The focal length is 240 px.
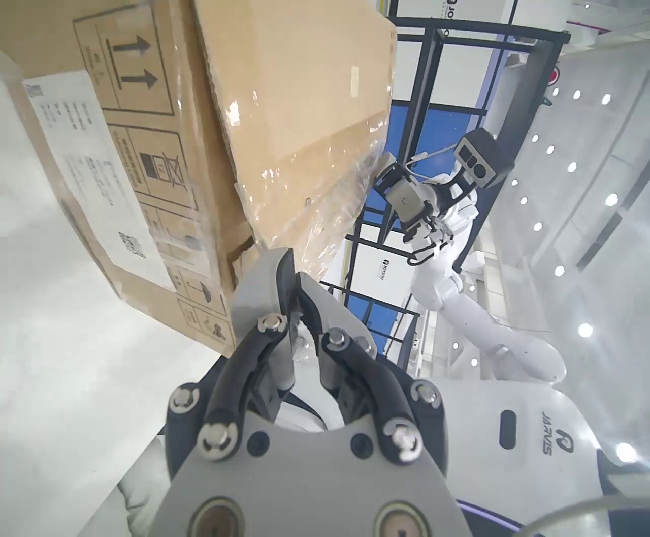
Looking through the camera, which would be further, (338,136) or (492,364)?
(492,364)

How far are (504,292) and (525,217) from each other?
65.20 inches

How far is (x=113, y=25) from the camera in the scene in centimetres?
7.0

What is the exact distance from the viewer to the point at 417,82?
0.74 m

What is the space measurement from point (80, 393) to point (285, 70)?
33.9 centimetres

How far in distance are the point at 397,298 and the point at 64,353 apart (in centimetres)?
378.5

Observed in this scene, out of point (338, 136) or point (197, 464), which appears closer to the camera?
point (197, 464)

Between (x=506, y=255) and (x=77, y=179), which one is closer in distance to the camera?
(x=77, y=179)

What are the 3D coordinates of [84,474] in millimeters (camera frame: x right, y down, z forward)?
(-269, 238, 255)

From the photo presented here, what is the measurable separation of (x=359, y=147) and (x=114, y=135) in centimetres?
21.3

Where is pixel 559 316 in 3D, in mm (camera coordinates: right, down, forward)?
(3959, 685, 3619)

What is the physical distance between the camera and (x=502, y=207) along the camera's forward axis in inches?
208.60

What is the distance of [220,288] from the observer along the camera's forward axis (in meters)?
0.14

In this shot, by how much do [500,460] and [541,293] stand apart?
5280 millimetres

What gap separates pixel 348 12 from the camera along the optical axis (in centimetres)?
14.7

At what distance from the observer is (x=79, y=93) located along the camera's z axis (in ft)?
0.30

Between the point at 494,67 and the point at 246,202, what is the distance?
10.166 feet

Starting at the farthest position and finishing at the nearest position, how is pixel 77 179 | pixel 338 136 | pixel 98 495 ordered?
1. pixel 98 495
2. pixel 338 136
3. pixel 77 179

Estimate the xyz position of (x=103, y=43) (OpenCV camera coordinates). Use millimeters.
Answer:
(-72, -80, 75)

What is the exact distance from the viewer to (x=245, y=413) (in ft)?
0.21

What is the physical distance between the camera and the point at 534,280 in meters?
4.26

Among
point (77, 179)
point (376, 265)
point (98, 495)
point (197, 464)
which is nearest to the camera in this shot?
point (197, 464)

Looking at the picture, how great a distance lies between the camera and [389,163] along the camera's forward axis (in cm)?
32.5
